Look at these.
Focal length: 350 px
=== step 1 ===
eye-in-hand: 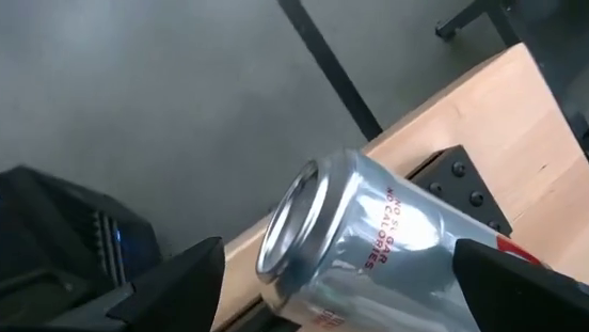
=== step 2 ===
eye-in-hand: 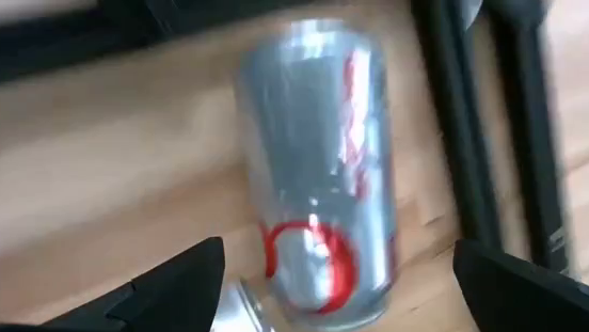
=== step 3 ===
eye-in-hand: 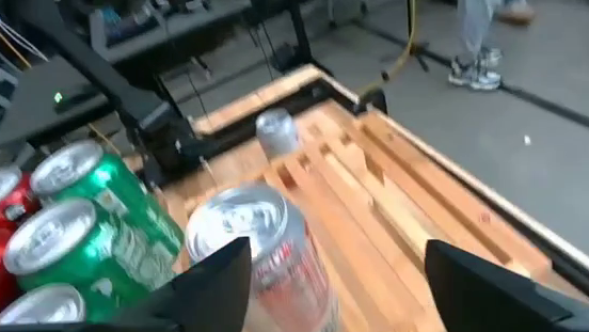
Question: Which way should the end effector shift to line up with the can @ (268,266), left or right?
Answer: left

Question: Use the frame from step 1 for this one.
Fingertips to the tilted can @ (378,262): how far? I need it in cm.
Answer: about 1.1 cm

